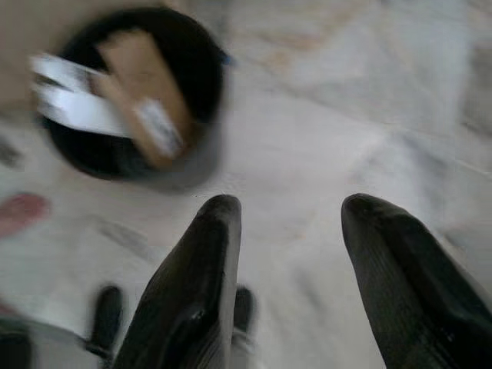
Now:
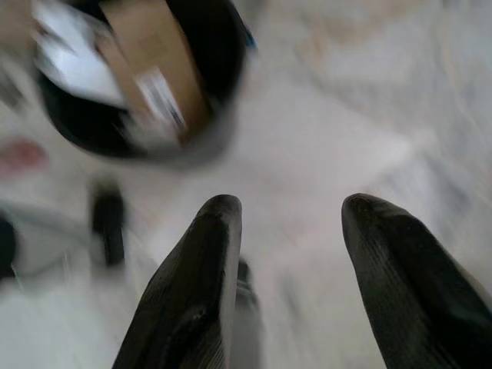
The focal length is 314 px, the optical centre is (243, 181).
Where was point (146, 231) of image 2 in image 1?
[159, 254]
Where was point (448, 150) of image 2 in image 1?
[417, 125]
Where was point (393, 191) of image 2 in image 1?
[378, 171]
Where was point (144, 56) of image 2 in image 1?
[136, 85]
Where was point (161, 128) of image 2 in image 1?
[161, 148]
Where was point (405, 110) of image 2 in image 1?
[371, 98]
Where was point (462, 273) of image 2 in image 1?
on the gripper
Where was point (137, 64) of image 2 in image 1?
[131, 93]
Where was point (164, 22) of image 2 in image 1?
[148, 53]
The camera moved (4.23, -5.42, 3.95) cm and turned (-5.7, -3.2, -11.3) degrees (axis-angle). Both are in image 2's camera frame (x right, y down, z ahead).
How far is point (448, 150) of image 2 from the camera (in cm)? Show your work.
In image 1: (417, 125)
Lens distortion: small
Corrected for the turn = (417, 125) rotated by (5.7, 3.2, 11.3) degrees = (455, 129)
Shift in y = 129 - 150 = -21 px
Pixels from centre = 129 - 181 = -52 px
Depth = (focal length * move down - pixels from centre * move ahead) / shift = (314 * (-5.42) - (-52) * 3.95) / (-21) = (-1701.88 - (-205.4)) / (-21) = -1496.48 / (-21) = 71.3 cm
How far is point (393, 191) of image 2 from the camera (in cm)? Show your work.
In image 1: (378, 171)
Lens distortion: small
Corrected for the turn = (378, 171) rotated by (5.7, 3.2, 11.3) degrees = (402, 168)
Shift in y = 168 - 191 = -23 px
Pixels from centre = 168 - 181 = -13 px
Depth = (focal length * move down - pixels from centre * move ahead) / shift = (314 * (-5.42) - (-13) * 3.95) / (-23) = (-1701.88 - (-51.35)) / (-23) = -1650.53 / (-23) = 71.8 cm
